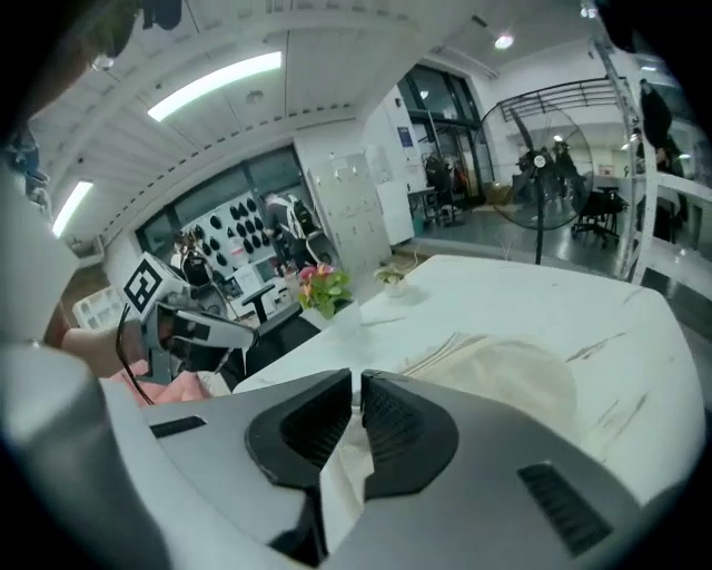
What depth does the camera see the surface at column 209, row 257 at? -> 2.481 metres
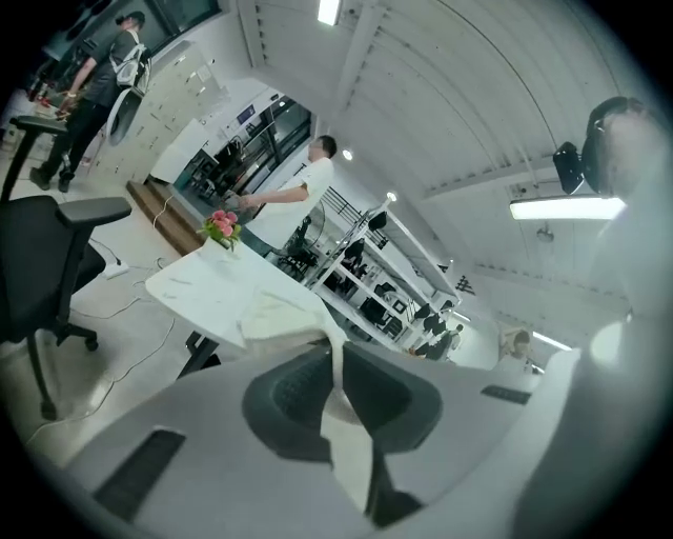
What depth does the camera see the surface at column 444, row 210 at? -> 2.334 metres
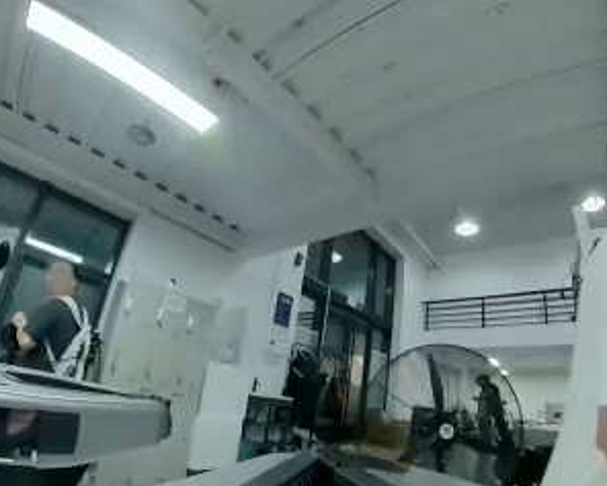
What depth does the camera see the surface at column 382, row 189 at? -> 2.558 metres
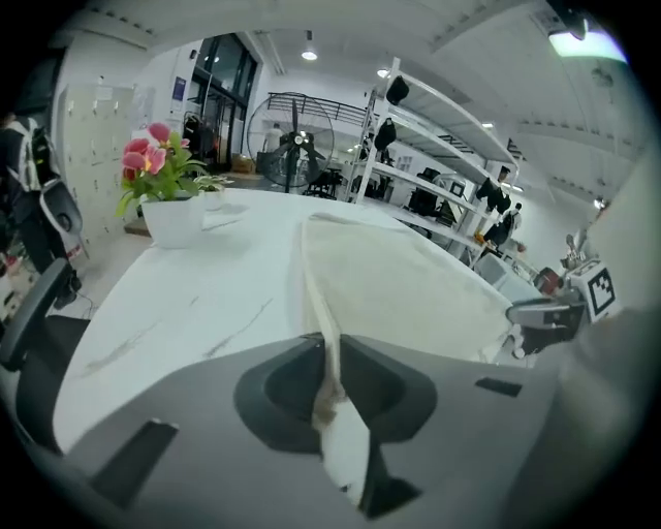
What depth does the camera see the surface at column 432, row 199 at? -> 2.382 metres
